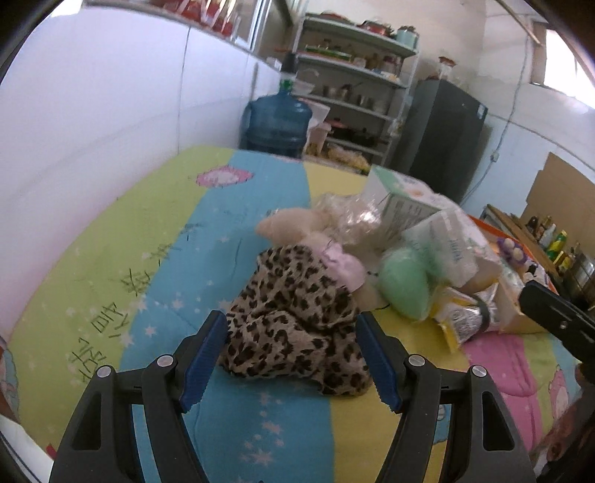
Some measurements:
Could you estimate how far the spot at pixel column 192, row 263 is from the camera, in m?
0.170 metres.

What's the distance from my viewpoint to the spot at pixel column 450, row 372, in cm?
6.6 centimetres.

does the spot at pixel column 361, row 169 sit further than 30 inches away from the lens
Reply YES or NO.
YES.

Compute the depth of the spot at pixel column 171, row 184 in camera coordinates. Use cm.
26.1 centimetres.

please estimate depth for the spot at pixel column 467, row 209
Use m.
1.724 metres.

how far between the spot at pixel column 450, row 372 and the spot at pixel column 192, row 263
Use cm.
18.0 centimetres.

